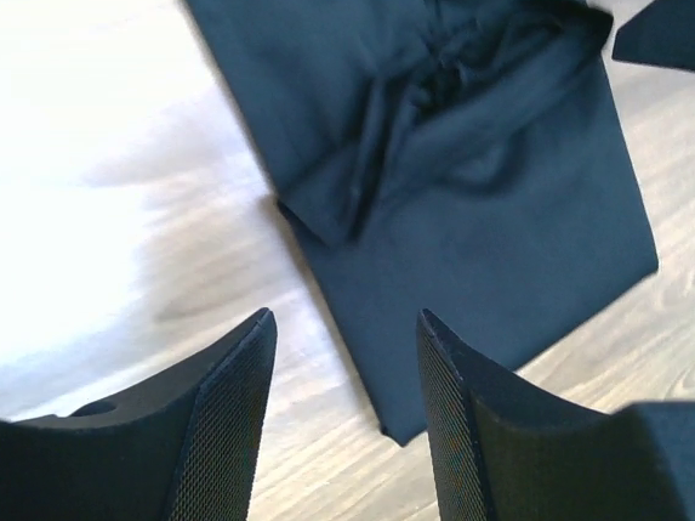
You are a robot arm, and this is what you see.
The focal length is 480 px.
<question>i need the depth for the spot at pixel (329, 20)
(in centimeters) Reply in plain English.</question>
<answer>The camera sees the spot at pixel (329, 20) at a depth of 22.1 cm.</answer>
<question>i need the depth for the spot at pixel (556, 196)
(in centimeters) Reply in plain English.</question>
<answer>The camera sees the spot at pixel (556, 196) at a depth of 26.3 cm.</answer>
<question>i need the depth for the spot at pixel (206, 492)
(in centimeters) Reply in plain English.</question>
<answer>The camera sees the spot at pixel (206, 492) at a depth of 8.5 cm.</answer>
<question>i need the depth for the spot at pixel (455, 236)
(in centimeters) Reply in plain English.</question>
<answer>The camera sees the spot at pixel (455, 236) at a depth of 23.6 cm.</answer>
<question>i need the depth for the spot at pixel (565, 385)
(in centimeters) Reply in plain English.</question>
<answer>The camera sees the spot at pixel (565, 385) at a depth of 29.5 cm.</answer>
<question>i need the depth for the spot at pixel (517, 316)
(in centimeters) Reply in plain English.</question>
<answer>The camera sees the spot at pixel (517, 316) at a depth of 25.8 cm.</answer>
